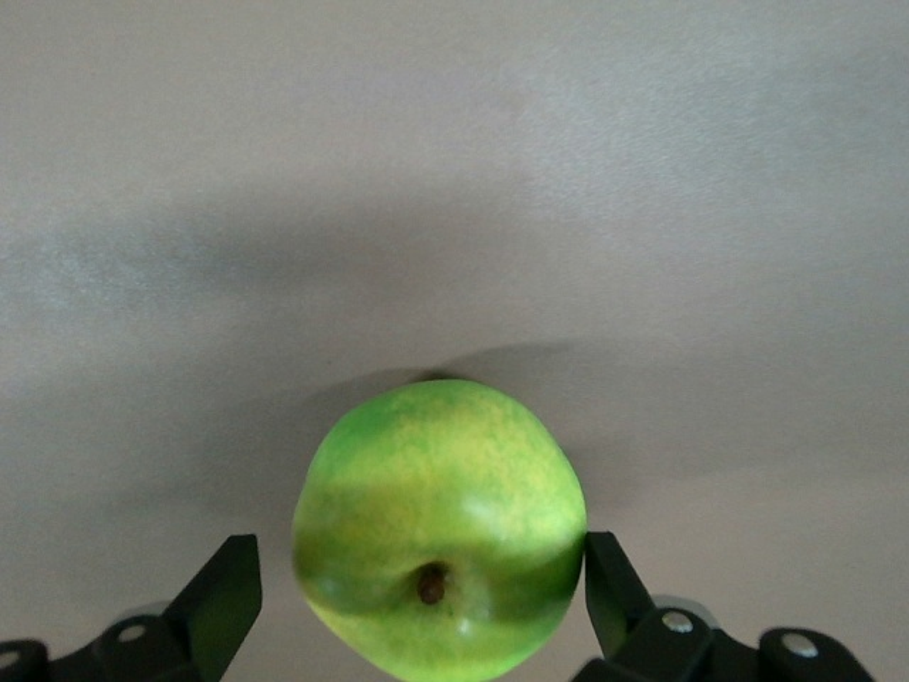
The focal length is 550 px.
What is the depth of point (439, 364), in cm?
19.0
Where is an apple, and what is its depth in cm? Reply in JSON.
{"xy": [441, 517], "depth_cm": 13.0}
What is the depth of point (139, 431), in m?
0.197
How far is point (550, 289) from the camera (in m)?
0.184
